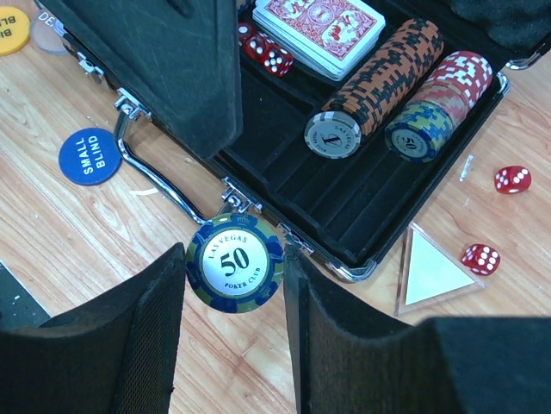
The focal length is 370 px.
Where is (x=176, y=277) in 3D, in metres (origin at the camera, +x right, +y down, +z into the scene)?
(-0.031, 0.022, 0.112)

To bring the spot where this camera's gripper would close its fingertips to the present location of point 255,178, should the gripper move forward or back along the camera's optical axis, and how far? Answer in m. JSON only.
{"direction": "forward", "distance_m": 0.093}

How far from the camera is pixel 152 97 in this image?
0.308 ft

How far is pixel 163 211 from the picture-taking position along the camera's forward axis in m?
0.27

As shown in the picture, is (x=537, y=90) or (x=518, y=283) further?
(x=537, y=90)

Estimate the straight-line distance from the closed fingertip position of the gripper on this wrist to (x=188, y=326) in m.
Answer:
0.13

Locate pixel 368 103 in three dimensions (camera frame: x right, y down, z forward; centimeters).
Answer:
(6.4, -7.2, 26.1)

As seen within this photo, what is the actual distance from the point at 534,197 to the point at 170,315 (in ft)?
1.03

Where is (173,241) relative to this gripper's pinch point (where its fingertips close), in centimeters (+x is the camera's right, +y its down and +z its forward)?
(-5.9, 0.7, 11.7)

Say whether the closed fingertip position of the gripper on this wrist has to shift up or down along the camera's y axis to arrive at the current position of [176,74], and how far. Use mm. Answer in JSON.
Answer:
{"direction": "up", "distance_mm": 53}

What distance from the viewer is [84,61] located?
0.861ft

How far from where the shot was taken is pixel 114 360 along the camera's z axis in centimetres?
6.0

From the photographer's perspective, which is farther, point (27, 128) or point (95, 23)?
point (27, 128)

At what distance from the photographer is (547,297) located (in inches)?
11.16

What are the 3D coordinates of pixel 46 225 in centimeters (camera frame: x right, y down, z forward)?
(-16.7, 1.4, 25.8)

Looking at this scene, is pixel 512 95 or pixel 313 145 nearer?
pixel 313 145

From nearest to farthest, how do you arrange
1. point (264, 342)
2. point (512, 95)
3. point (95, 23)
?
point (95, 23), point (264, 342), point (512, 95)

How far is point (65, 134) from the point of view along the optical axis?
0.28 meters

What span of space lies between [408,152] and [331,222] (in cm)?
8.0

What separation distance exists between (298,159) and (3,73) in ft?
0.83

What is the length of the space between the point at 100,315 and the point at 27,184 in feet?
0.80

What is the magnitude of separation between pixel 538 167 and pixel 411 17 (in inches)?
6.32

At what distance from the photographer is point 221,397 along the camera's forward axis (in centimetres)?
23.9

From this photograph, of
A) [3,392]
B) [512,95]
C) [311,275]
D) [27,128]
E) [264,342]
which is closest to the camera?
[3,392]

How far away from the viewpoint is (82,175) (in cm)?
26.8

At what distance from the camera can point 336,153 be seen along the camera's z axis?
0.917 ft
